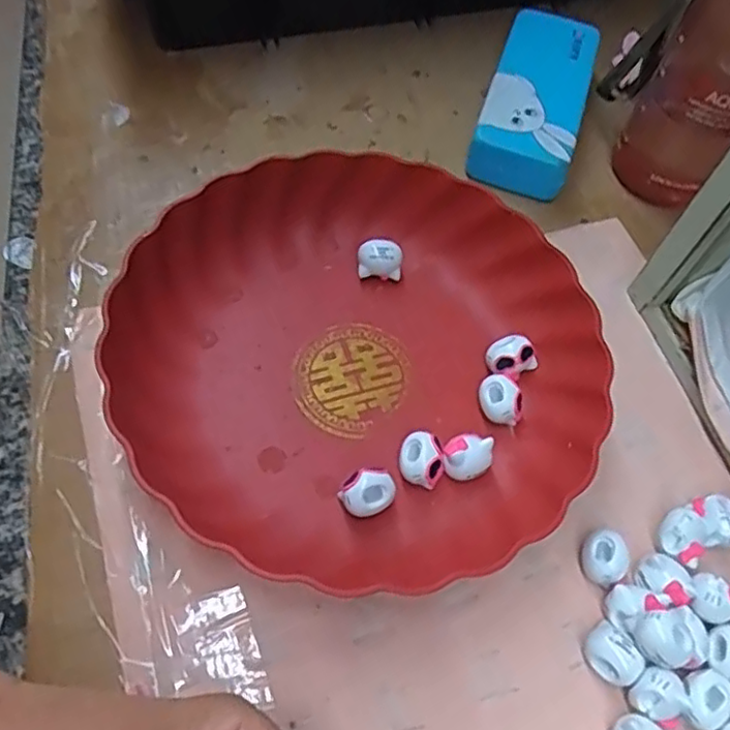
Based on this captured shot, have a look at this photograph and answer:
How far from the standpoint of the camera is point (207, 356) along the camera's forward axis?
0.370 meters

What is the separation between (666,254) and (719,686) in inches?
8.89

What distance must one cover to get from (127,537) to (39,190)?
242 millimetres

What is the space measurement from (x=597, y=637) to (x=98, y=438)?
255 millimetres

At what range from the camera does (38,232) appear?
0.411 metres

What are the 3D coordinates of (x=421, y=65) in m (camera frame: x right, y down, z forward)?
(0.045, -0.241, 0.545)

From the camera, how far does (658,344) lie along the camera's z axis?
0.408 metres

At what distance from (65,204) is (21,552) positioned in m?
0.218

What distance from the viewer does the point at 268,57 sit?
0.530 metres

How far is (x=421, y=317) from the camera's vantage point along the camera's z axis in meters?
0.407

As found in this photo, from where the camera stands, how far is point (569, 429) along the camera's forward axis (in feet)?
1.126

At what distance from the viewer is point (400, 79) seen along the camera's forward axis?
53.2 cm

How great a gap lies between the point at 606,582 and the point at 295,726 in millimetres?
156

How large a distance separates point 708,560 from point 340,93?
401 mm

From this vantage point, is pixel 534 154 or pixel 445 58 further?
pixel 445 58

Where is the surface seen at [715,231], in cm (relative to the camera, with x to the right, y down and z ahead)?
(18.6, -7.1, 36.0)

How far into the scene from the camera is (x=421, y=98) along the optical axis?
1.717ft

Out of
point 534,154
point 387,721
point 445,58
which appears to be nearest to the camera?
point 387,721

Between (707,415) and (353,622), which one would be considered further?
(707,415)

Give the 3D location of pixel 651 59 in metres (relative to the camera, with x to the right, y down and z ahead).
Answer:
(0.189, -0.201, 0.447)

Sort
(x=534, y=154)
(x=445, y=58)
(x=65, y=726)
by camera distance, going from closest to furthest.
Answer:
(x=65, y=726) → (x=534, y=154) → (x=445, y=58)

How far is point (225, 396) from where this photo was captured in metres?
0.361

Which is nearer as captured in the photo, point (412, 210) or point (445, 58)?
point (412, 210)
